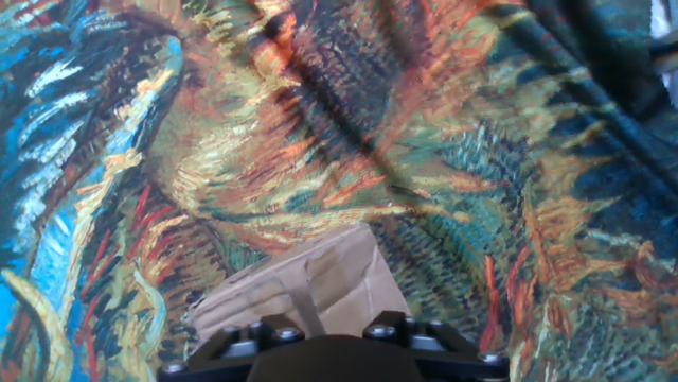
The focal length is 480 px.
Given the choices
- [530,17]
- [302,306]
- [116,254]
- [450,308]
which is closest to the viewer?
[302,306]

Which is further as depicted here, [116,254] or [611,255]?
[611,255]

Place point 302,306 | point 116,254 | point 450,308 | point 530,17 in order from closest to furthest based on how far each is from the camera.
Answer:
1. point 302,306
2. point 116,254
3. point 450,308
4. point 530,17

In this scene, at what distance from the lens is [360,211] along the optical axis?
419mm

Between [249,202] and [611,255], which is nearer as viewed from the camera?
[249,202]

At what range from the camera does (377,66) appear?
1.426 ft

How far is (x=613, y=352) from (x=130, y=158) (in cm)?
46.3

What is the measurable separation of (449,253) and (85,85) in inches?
13.44

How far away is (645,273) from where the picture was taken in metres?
0.45

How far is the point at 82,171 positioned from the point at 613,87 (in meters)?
0.48

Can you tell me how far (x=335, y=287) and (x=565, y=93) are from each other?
1.096ft

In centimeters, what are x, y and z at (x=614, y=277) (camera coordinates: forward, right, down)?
(44.9, 25.4, 8.4)

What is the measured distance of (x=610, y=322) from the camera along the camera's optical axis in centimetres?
44.5

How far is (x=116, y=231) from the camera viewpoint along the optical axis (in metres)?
0.39

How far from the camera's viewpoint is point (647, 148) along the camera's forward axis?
45.4 centimetres

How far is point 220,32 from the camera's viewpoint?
41.2cm

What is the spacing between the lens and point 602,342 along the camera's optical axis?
442mm

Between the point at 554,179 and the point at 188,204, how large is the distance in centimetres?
33.2

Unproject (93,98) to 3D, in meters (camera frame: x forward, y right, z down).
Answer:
(0.400, -0.207, -0.074)

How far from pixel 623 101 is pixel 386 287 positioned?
1.102 feet

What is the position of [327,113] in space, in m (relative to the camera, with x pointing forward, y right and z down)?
(0.415, -0.013, -0.064)

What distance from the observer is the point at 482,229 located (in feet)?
1.43

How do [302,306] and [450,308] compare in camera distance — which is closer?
[302,306]
